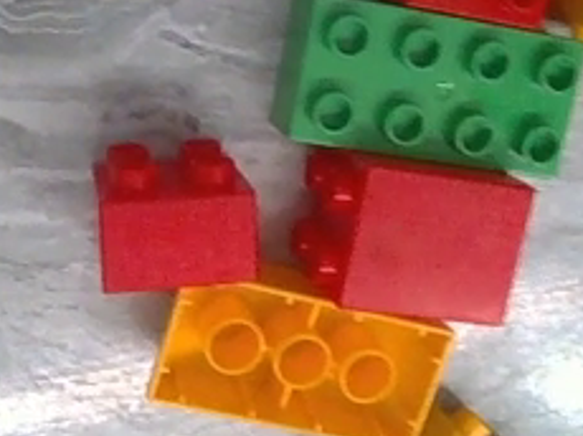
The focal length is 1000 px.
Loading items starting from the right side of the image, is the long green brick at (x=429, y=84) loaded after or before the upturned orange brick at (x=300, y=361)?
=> before
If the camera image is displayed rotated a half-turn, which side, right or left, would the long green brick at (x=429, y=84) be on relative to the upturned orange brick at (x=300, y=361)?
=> left
